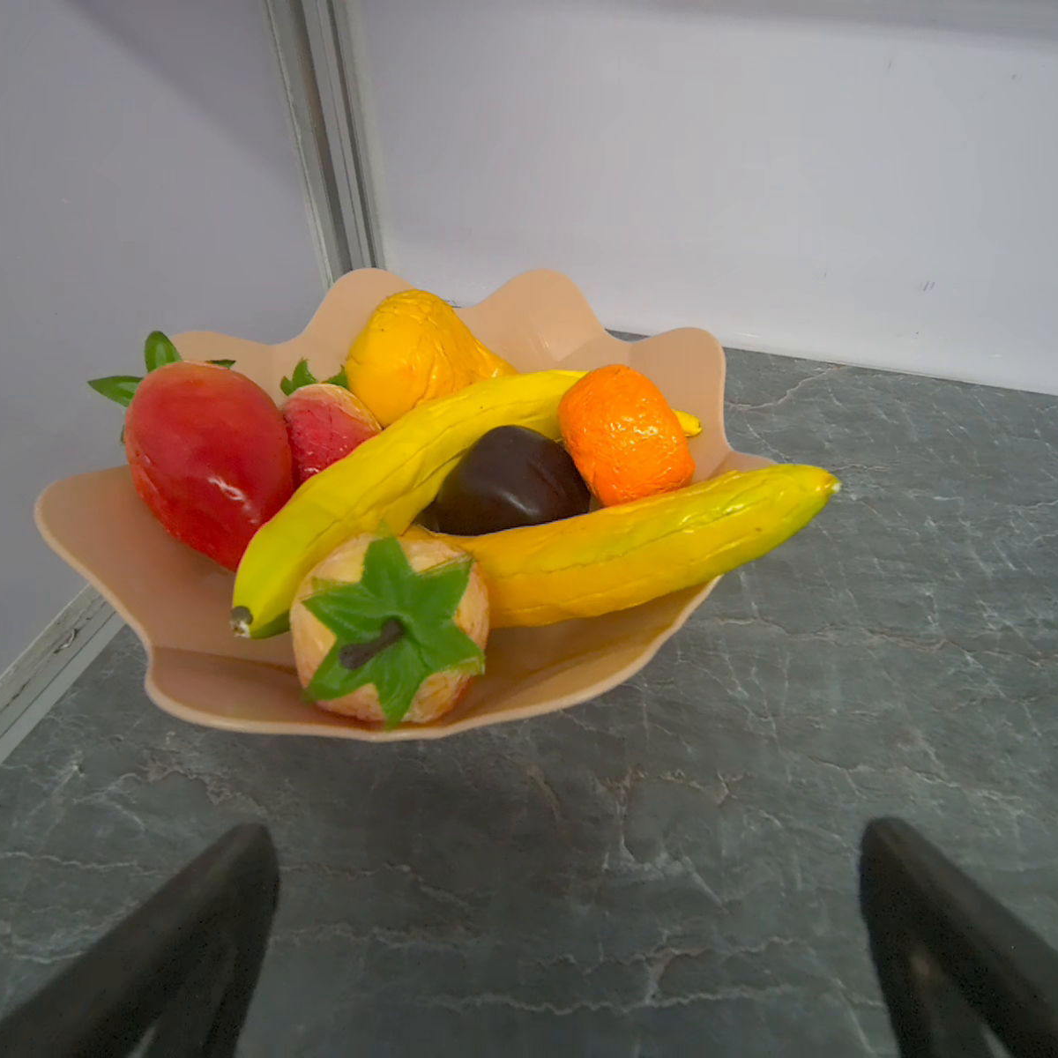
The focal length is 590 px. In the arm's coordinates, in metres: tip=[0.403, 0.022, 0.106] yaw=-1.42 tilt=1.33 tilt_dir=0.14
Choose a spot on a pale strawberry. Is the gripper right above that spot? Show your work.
Pale strawberry: pixel (388, 633)
Spot straight below the gripper: (537, 1012)
Offset right in the image ≈ -0.036 m
Offset up in the image ≈ 0.046 m
Image right, in the arm's axes = (cos(yaw), sin(yaw)) = (cos(-1.42), sin(-1.42)) = (0.150, -0.989)
Image up, in the arm's axes = (-sin(yaw), cos(yaw)) = (0.989, 0.150)
Move = offset right · image right + offset up · image up = -0.036 · (0.150, -0.989) + 0.046 · (0.989, 0.150) = (0.040, 0.043) m
Goal = tip + move = (0.403, 0.022) + (0.040, 0.043) = (0.443, 0.065) m
Length of the move = √(0.040² + 0.043²) = 0.059 m
Lined up (within 0.02 m)? 0.059 ≥ 0.02, so no
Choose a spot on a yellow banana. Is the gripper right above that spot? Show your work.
Yellow banana: pixel (642, 541)
Spot straight below the gripper: (537, 1012)
Offset right in the image ≈ 0.028 m
Offset up in the image ≈ 0.088 m
Image right, in the arm's axes = (cos(yaw), sin(yaw)) = (cos(-1.42), sin(-1.42)) = (0.150, -0.989)
Image up, in the arm's axes = (-sin(yaw), cos(yaw)) = (0.989, 0.150)
Move = offset right · image right + offset up · image up = 0.028 · (0.150, -0.989) + 0.088 · (0.989, 0.150) = (0.091, -0.014) m
Goal = tip + move = (0.403, 0.022) + (0.091, -0.014) = (0.494, 0.008) m
Length of the move = √(0.091² + (-0.014)²) = 0.092 m
Lined up (within 0.02 m)? 0.092 ≥ 0.02, so no
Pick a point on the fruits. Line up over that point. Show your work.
Fruits: pixel (429, 478)
Spot straight below the gripper: (537, 1012)
Offset right in the image ≈ -0.043 m
Offset up in the image ≈ 0.141 m
Image right, in the arm's axes = (cos(yaw), sin(yaw)) = (cos(-1.42), sin(-1.42)) = (0.150, -0.989)
Image up, in the arm's axes = (-sin(yaw), cos(yaw)) = (0.989, 0.150)
Move = offset right · image right + offset up · image up = -0.043 · (0.150, -0.989) + 0.141 · (0.989, 0.150) = (0.133, 0.064) m
Goal = tip + move = (0.403, 0.022) + (0.133, 0.064) = (0.536, 0.086) m
Length of the move = √(0.133² + 0.064²) = 0.148 m
Lined up to begin with (within 0.02 m)? 0.148 ≥ 0.02, so no
